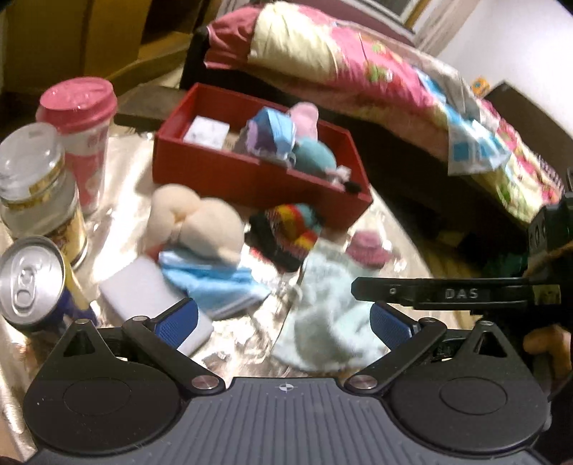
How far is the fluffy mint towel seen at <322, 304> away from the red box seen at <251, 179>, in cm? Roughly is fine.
16 cm.

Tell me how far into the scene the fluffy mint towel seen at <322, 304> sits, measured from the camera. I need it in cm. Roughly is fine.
25 cm.

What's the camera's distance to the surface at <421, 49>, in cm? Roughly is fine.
212 cm.

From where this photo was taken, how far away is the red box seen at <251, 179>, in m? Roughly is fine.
0.31 m.

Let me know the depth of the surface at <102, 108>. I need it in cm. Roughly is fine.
16 cm.

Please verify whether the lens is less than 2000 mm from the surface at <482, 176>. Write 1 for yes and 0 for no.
1

